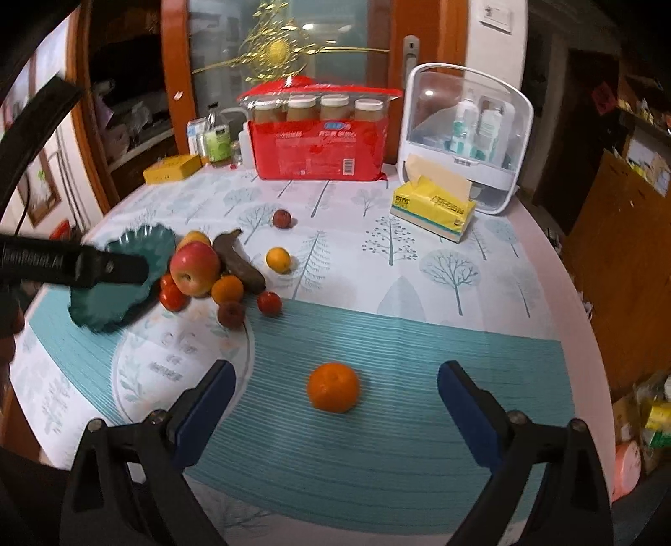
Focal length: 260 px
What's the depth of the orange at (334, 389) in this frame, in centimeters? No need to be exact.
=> I'd say 20 cm.
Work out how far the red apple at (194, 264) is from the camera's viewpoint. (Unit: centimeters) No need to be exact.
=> About 27 cm.
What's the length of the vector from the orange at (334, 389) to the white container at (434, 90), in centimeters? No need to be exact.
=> About 55 cm.
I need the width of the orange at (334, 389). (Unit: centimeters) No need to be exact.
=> 5 cm
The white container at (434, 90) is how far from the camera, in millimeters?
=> Somewhere near 370 mm.
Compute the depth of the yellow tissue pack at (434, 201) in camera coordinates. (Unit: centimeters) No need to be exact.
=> Roughly 38 cm from the viewpoint.
